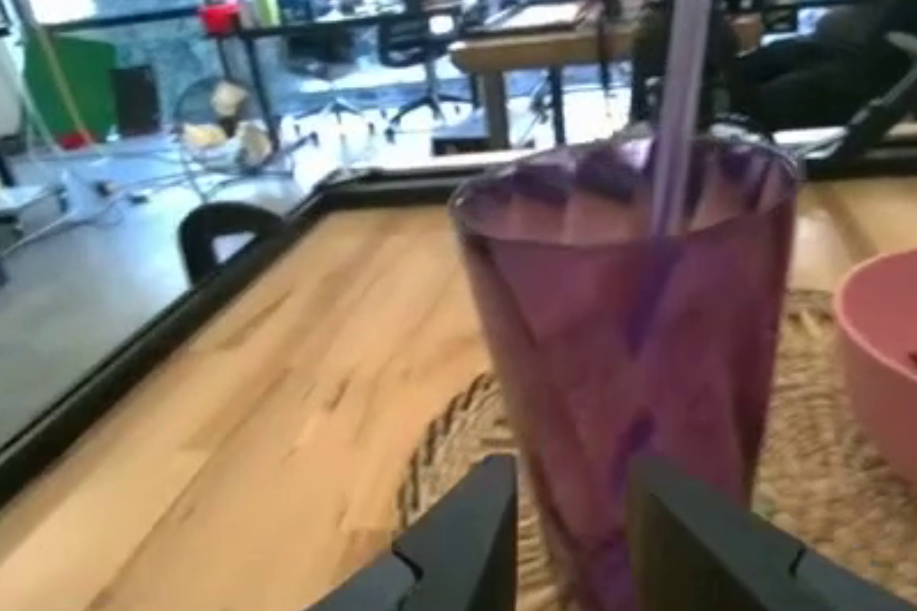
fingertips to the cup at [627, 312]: 7.3 centimetres.
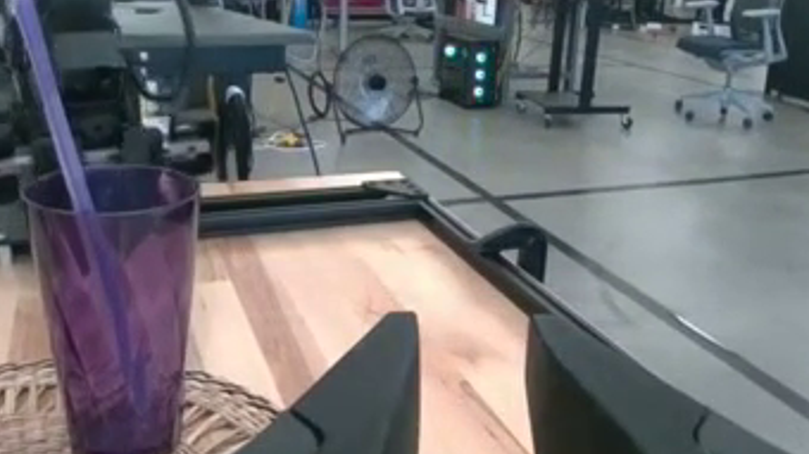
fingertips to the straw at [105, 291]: 31.0 centimetres.
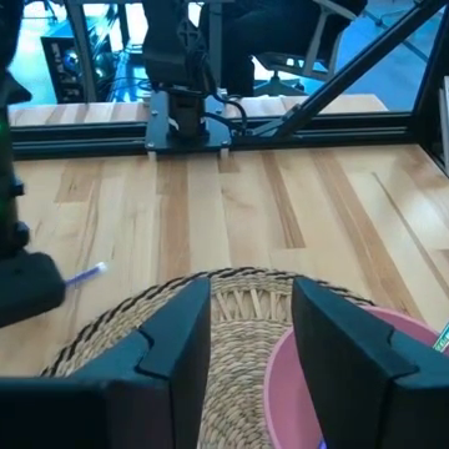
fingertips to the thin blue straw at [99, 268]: 36.6 centimetres.
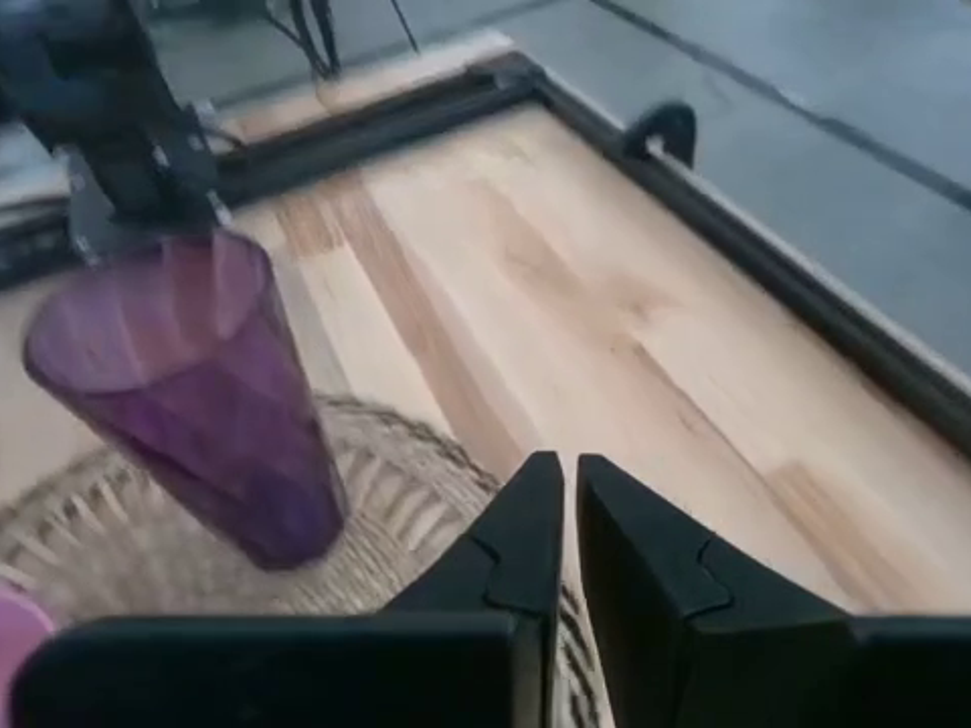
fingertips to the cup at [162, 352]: 23.6 centimetres.
